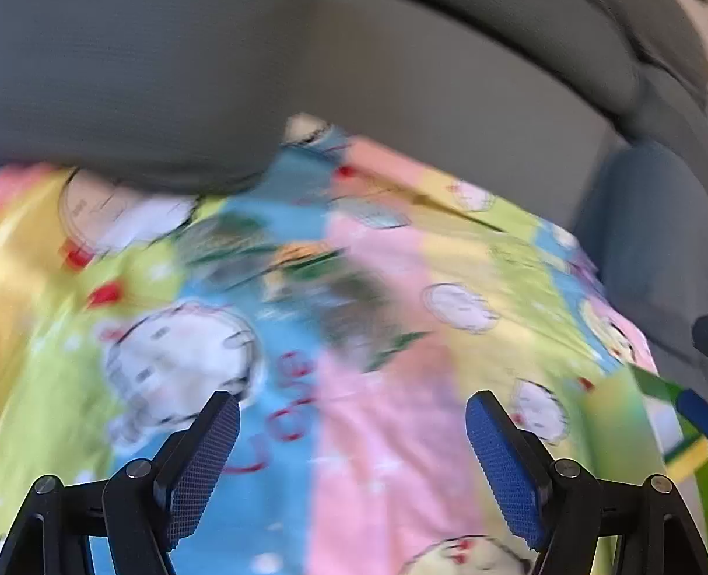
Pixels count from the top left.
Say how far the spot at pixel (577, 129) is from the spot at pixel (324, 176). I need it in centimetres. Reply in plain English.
About 48.2 cm apart.
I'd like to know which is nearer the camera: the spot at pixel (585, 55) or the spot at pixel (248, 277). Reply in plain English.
The closer one is the spot at pixel (248, 277).
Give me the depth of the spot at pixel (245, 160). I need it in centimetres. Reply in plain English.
Approximately 35.5 cm.
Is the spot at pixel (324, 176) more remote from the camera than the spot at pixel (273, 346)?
Yes.
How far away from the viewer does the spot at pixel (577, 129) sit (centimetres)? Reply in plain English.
The spot at pixel (577, 129) sits about 53.3 cm away.
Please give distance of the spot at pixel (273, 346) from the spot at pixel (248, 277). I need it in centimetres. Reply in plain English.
About 7.4 cm, straight-line.
